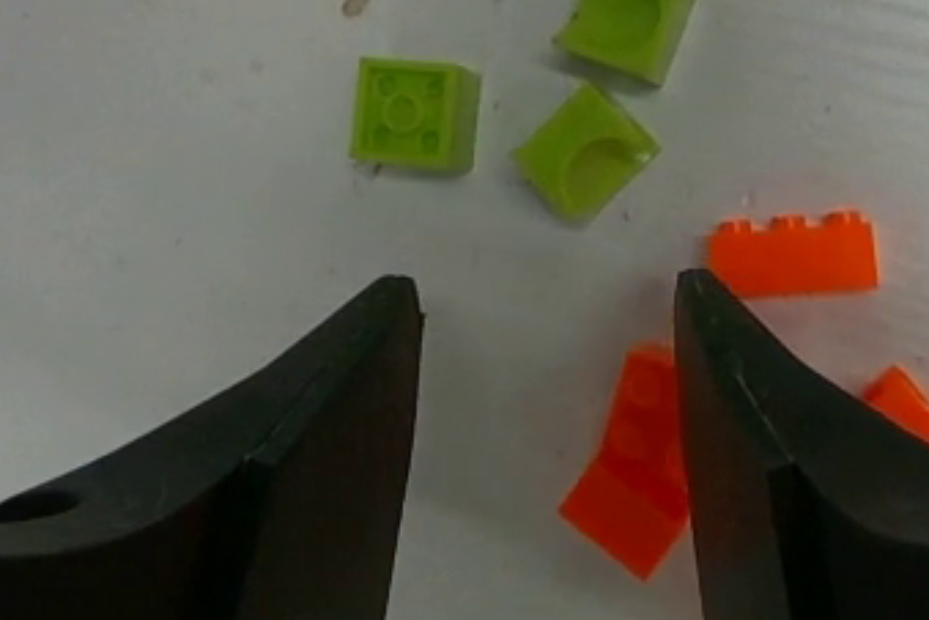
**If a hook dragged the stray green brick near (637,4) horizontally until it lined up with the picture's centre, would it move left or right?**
left

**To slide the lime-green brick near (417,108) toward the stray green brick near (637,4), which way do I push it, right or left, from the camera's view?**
right

